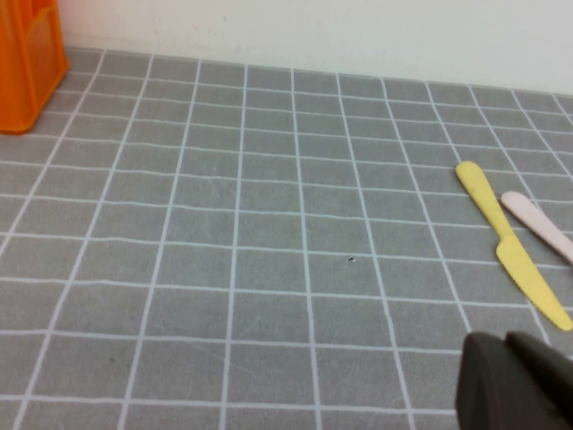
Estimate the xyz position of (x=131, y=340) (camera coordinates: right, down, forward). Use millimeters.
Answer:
(-87, 65, 309)

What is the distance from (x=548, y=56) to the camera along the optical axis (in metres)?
0.565

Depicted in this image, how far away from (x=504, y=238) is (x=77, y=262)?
30.4cm

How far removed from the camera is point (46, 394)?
11.03 inches

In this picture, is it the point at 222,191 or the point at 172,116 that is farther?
the point at 172,116

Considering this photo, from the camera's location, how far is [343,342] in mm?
328

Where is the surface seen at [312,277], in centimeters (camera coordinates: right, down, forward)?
(1.9, 3.4, 36.3)

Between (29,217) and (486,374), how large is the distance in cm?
34.6

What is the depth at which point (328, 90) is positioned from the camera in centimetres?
55.1

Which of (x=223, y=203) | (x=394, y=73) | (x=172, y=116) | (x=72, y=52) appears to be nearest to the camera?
(x=223, y=203)

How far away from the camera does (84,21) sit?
535mm

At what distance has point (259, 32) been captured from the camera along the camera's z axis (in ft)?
1.797

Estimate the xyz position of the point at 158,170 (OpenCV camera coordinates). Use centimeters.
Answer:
(-9.9, -4.4, 42.6)

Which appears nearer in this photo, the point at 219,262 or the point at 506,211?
the point at 219,262

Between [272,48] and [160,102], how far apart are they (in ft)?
0.451

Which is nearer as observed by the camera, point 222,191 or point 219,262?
point 219,262

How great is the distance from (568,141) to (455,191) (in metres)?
0.157

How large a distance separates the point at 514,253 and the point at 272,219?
17.9 centimetres

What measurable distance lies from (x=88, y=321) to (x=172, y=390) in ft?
0.220

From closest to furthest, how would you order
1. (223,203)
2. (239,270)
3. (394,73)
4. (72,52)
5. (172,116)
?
(239,270) → (223,203) → (172,116) → (72,52) → (394,73)

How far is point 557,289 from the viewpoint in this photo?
0.385 metres

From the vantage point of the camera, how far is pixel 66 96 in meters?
0.482

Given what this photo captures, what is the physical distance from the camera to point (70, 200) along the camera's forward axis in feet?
1.272
